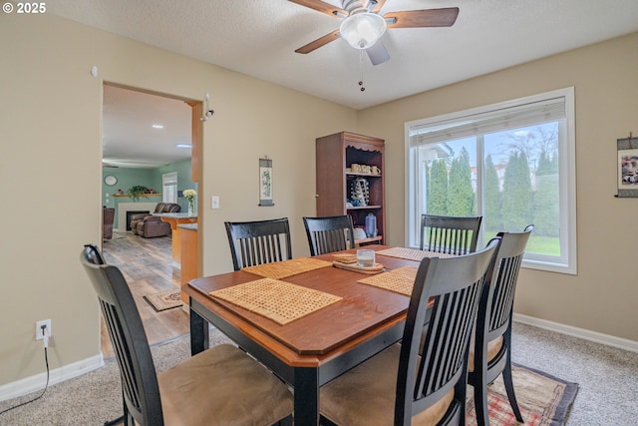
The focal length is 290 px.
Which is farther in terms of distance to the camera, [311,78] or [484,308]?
[311,78]

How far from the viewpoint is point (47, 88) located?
186cm

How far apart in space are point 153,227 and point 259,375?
890cm

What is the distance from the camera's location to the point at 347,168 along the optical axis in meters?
3.67

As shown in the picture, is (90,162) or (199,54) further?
(199,54)

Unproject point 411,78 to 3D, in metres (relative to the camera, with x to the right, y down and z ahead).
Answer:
(0.92, -1.35, 2.93)

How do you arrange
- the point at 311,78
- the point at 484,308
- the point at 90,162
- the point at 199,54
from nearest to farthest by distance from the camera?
the point at 484,308
the point at 90,162
the point at 199,54
the point at 311,78

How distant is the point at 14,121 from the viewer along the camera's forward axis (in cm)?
177

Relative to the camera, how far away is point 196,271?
2.81 metres

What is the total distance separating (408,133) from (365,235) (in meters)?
1.32

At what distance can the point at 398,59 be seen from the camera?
99.7 inches

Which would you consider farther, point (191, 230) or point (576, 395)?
point (191, 230)

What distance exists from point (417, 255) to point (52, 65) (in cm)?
266

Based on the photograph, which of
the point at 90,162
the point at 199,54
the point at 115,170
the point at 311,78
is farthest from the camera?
the point at 115,170

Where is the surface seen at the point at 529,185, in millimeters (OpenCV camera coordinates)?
(1967, -260, 2734)

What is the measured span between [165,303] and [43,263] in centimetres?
153

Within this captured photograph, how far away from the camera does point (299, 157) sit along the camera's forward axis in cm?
334

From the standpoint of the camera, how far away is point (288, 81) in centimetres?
302

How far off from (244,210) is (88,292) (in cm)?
134

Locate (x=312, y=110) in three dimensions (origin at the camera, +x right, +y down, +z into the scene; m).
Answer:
(-0.08, -1.21, 3.46)

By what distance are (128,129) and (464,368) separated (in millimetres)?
5929

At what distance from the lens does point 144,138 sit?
586cm

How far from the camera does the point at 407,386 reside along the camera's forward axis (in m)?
0.79
